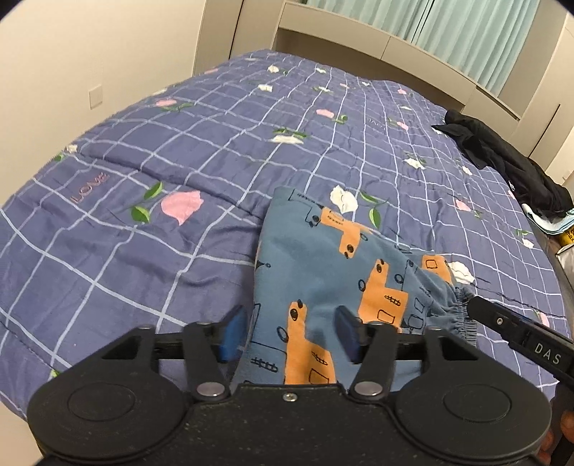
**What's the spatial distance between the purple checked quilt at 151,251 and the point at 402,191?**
38 cm.

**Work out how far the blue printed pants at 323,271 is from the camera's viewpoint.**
20 cm.

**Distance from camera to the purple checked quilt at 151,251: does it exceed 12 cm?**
Yes.

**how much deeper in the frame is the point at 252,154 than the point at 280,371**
22 cm.

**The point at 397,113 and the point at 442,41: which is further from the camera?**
The point at 442,41.

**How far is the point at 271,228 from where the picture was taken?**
22 cm.

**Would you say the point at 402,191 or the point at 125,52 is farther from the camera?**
The point at 125,52.

